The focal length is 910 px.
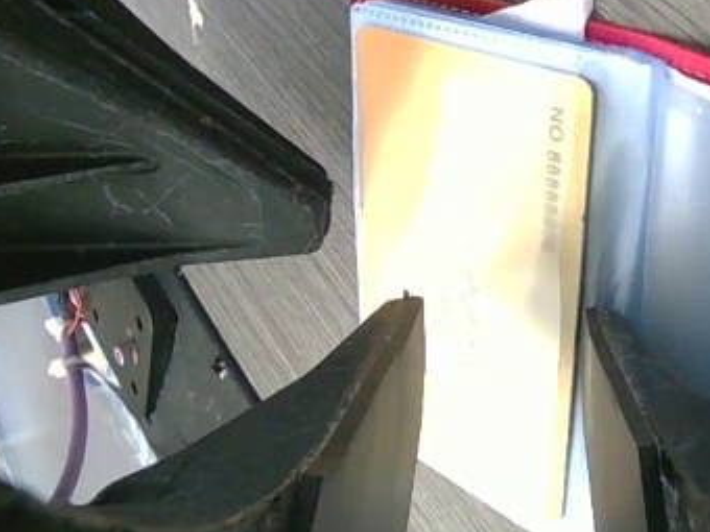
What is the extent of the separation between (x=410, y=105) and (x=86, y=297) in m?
0.28

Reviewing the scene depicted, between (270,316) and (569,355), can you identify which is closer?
(569,355)

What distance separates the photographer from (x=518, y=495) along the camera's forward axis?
171 millimetres

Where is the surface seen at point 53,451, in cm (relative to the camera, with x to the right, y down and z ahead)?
(-18.3, 11.4, 60.5)

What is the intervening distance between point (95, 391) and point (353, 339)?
35.8cm

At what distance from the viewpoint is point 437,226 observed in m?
0.17

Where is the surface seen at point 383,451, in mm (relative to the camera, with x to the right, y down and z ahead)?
(4, 22, 109)

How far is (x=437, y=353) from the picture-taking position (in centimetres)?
17.8

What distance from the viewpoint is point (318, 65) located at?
0.700 feet

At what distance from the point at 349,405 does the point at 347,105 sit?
0.394 ft

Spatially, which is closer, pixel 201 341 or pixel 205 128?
pixel 205 128

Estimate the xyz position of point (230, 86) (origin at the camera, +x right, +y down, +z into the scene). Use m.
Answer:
(-0.034, -0.050, 0.258)

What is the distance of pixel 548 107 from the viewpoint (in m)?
0.14

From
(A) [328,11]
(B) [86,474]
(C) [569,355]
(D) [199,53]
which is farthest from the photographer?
(B) [86,474]

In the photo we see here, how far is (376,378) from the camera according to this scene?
0.11 meters

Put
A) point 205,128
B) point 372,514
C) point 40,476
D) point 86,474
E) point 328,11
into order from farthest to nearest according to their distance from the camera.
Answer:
point 40,476 > point 86,474 > point 328,11 > point 205,128 > point 372,514

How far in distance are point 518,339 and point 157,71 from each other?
0.08 metres

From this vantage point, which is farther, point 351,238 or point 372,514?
point 351,238

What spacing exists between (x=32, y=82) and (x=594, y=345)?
106mm

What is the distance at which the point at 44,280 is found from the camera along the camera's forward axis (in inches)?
7.30

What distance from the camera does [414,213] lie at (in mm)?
172

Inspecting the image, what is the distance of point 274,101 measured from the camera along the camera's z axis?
0.24 meters
